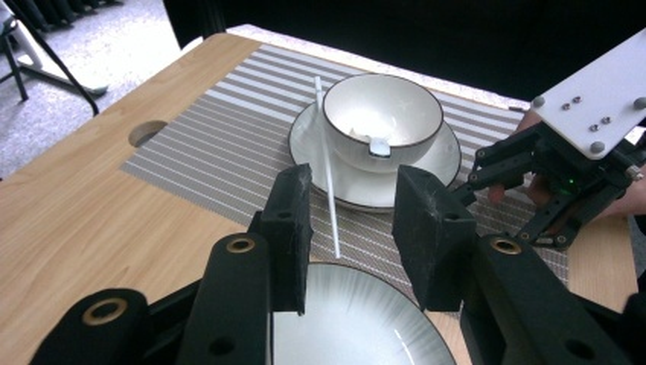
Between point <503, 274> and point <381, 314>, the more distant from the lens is point <381, 314>.
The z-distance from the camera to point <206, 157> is 37.1 cm.
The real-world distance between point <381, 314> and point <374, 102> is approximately 21.8 cm.
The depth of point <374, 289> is 24.5 cm.
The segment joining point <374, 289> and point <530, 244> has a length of 11.9 cm.
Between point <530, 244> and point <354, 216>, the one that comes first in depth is point <530, 244>.
